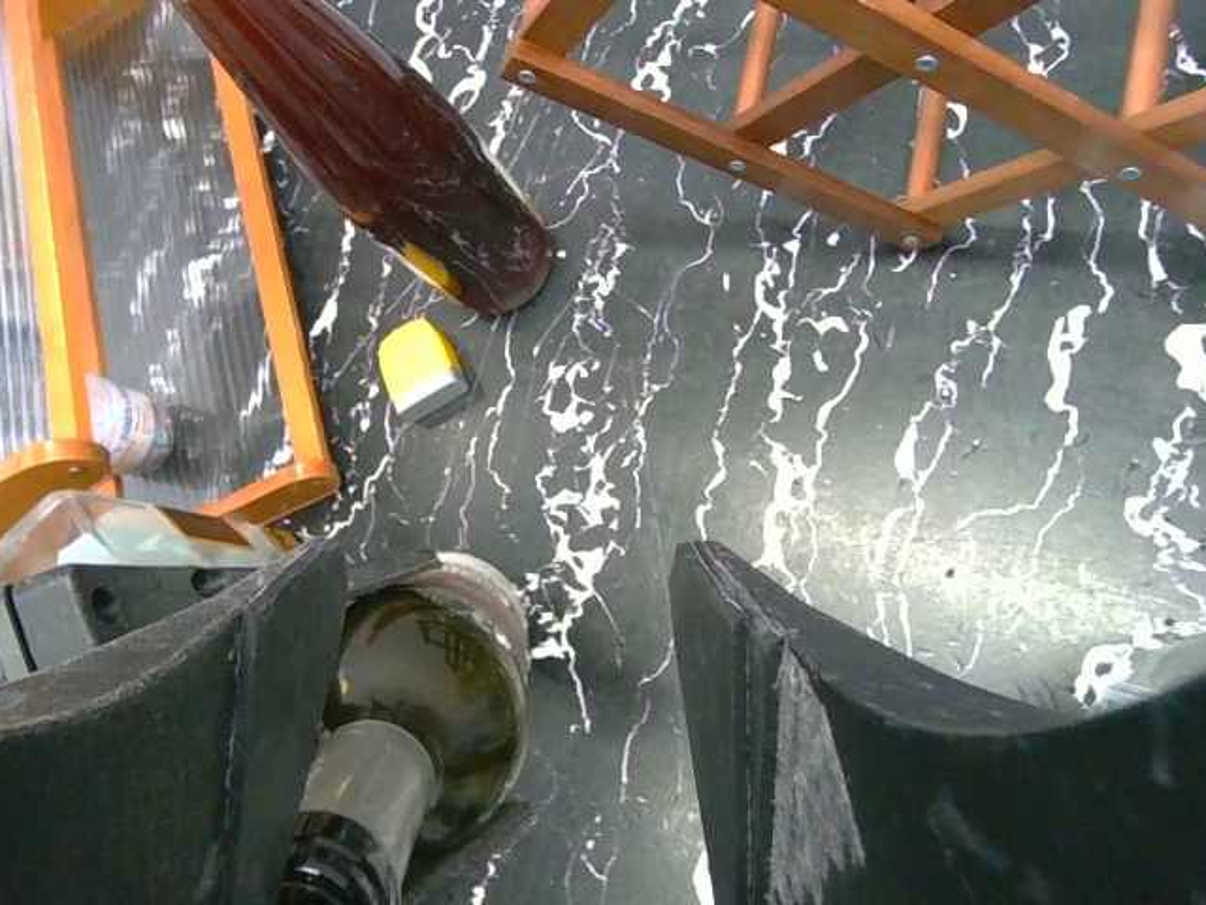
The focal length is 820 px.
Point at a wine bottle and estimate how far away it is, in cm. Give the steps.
Location: (381, 142)
Edge pixels: (319, 184), (423, 80)
Apparent size = √((423 − 319)² + (184 − 80)²) = 147 px
Actual size ≈ 6.5 cm
Distance from the camera = focal length × actual size / apparent size = 820 × 6.5 / 147 = 36.3 cm
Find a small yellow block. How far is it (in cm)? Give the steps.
Location: (419, 366)
Edge pixels: (398, 327), (438, 408)
Apparent size = √((438 − 398)² + (408 − 327)²) = 90 px
Actual size ≈ 5.7 cm
Distance from the camera = focal length × actual size / apparent size = 820 × 5.7 / 90 = 51.9 cm
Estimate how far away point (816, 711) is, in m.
0.07
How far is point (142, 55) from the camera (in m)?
0.67
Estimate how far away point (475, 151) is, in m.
0.39
